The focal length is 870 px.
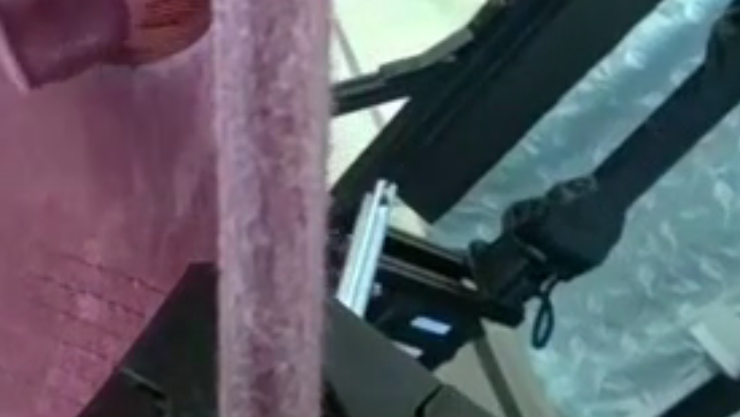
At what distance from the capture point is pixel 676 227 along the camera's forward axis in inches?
102.80

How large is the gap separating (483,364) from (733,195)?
2.867ft

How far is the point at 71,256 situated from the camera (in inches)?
6.11

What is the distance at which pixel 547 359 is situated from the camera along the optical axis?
2.82 metres

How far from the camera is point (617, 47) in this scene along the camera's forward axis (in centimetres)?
267.5

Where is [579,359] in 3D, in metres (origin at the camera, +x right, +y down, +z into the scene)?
(0.591, 0.437, 2.741)

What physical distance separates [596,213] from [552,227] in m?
0.04

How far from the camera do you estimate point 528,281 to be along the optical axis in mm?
973

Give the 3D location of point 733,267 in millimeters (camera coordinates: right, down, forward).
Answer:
(911, 147, 2475)

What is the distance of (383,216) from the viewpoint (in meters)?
0.82

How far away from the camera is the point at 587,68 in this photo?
270.2cm

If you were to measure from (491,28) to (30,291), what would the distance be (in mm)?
608

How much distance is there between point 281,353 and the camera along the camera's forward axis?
0.07 metres

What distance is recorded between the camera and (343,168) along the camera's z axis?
2.705 ft

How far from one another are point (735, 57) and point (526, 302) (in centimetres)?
32.3

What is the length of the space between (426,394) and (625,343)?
8.786 ft

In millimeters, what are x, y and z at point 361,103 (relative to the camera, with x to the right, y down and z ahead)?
(-10, -87, 733)
